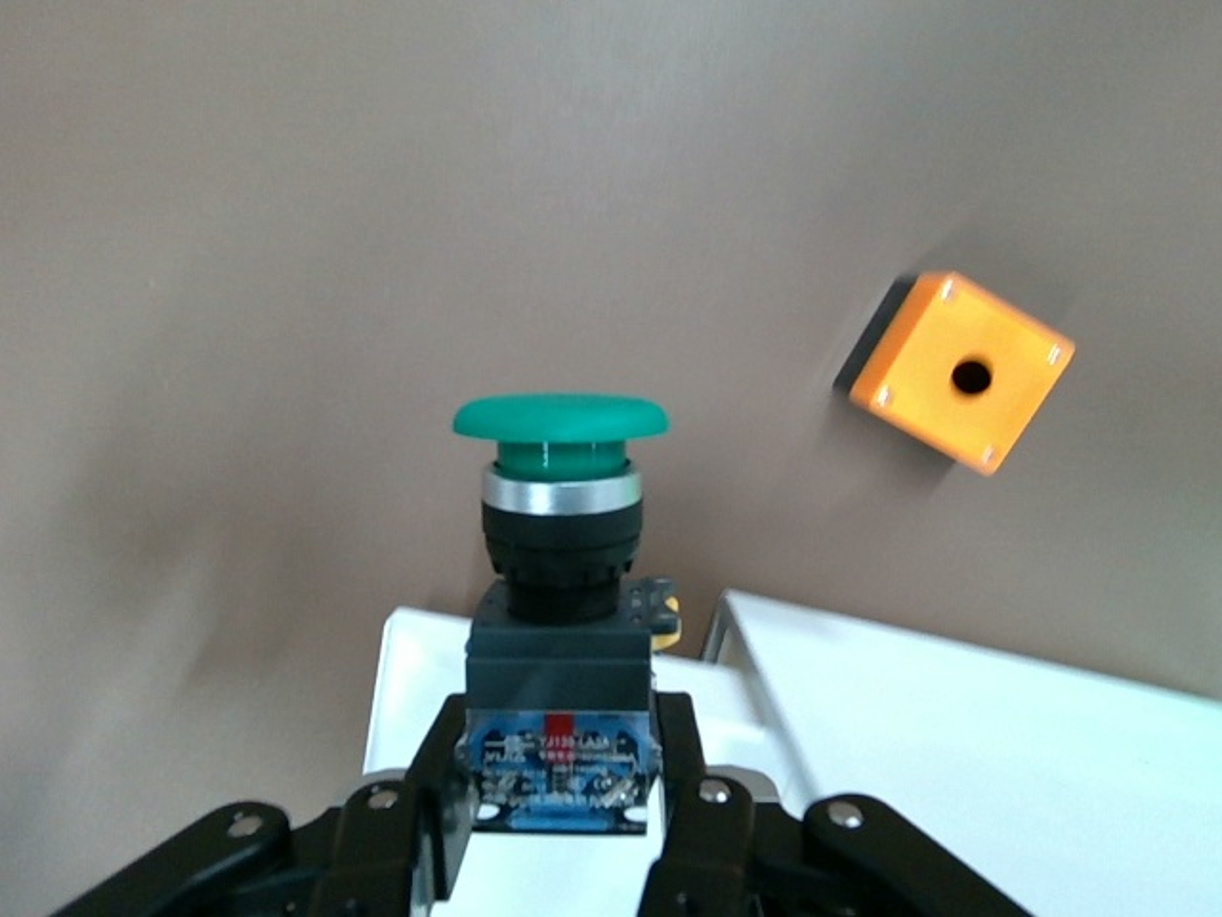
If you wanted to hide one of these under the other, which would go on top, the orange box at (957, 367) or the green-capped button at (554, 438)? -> The orange box.
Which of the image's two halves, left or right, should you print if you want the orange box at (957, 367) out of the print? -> Left.
